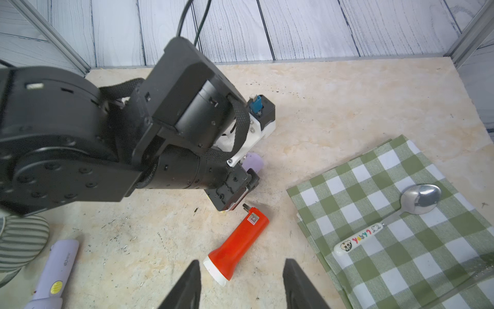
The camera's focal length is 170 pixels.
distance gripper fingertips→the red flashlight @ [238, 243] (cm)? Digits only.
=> 17.9
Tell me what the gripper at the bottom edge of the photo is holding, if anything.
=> Nothing.
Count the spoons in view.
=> There is one spoon.
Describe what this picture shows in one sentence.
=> A black robot arm reaches over a pale tabletop with a red and white flashlight, a lilac object at the left edge, and a metal spoon on a green and white checkered cloth.
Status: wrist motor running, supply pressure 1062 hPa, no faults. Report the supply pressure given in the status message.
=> 1062 hPa
